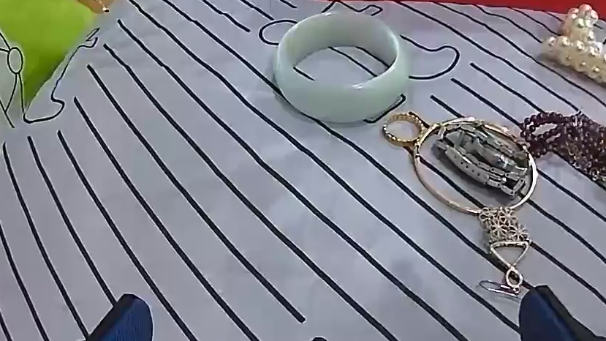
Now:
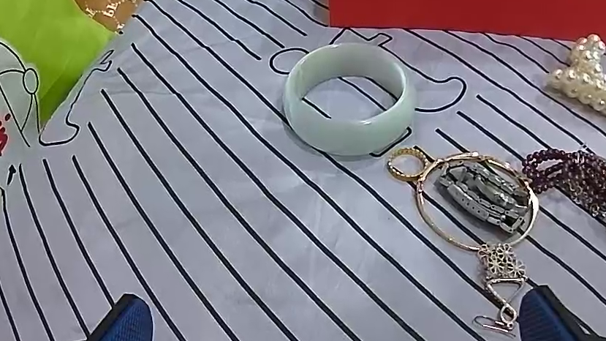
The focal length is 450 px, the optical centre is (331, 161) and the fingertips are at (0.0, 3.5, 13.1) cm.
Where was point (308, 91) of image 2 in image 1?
[299, 61]
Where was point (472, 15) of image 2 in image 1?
out of view
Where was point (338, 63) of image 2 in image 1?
[329, 32]
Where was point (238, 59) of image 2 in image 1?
[227, 32]
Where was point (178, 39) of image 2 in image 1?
[166, 14]
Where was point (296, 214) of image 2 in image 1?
[291, 181]
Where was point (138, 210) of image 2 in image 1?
[127, 184]
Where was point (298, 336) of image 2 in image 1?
[296, 305]
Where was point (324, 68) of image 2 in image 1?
[314, 37]
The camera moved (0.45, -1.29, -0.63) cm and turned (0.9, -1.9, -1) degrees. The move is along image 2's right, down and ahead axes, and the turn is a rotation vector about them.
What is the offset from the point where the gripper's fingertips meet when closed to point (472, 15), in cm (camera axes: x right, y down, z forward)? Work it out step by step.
Match in image 1: out of view, so can't triangulate
Depth ≈ 28.4 cm
Right of the camera ≈ 9.6 cm
Down from the camera ≈ -9.9 cm
From the fingertips = (right, down, depth) - fingertips = (9.6, -9.9, 28.4) - (0.0, 3.5, 13.1) = (9.6, -13.4, 15.3) cm
Would closing now pinch that exact spot? no
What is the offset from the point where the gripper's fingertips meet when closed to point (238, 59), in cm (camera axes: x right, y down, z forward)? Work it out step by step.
Match in image 1: (227, 32)
Lens distortion: too large to triangulate
Depth ≈ 28.3 cm
Right of the camera ≈ -6.0 cm
Down from the camera ≈ -6.6 cm
From the fingertips = (right, down, depth) - fingertips = (-6.0, -6.6, 28.3) - (0.0, 3.5, 13.1) = (-6.0, -10.1, 15.2) cm
Would closing now pinch that exact spot? no
